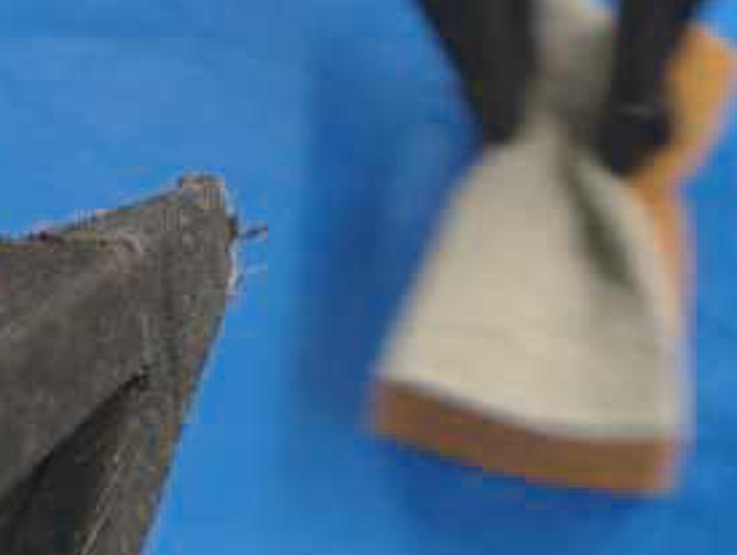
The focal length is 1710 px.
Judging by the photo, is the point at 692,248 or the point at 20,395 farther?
the point at 692,248

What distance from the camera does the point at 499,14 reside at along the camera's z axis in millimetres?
321

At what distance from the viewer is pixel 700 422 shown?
361 millimetres

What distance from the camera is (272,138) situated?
394 millimetres

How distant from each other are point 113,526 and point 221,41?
27.6 centimetres

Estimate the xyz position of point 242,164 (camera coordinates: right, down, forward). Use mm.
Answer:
(-29, -26, 391)

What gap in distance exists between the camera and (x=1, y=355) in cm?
11.4

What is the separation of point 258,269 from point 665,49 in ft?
0.360

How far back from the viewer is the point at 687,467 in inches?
14.02

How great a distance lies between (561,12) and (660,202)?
1.95 inches

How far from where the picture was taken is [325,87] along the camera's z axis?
15.77 inches

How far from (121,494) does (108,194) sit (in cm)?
25.1

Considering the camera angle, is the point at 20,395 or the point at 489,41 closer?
the point at 20,395

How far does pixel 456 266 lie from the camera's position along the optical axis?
1.113 feet

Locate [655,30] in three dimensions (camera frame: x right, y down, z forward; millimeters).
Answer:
(53, -46, 313)

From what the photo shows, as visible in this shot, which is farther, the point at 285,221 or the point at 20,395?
the point at 285,221

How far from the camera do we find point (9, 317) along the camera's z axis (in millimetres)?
121

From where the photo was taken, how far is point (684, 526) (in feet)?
1.150

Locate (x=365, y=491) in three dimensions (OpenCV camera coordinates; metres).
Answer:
(0.000, 0.044, 0.356)

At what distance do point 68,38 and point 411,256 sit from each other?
0.322 ft

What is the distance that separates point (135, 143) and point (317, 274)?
5.3 cm
